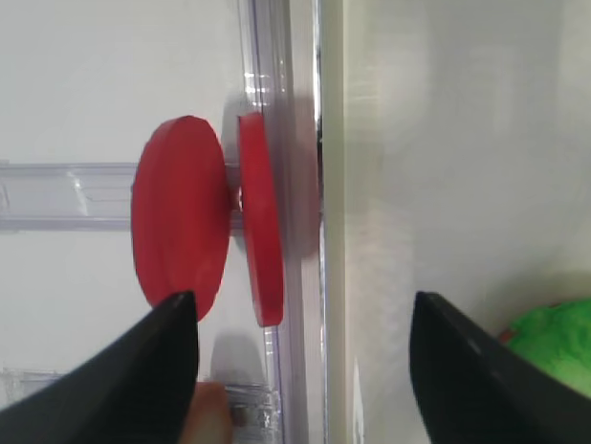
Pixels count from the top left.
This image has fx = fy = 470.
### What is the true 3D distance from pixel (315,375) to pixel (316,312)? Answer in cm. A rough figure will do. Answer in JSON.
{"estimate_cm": 4}

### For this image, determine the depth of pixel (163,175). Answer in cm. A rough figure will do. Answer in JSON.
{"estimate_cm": 16}

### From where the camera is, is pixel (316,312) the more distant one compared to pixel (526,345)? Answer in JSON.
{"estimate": true}

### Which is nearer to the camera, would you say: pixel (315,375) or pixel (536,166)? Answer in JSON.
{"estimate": "pixel (536,166)"}

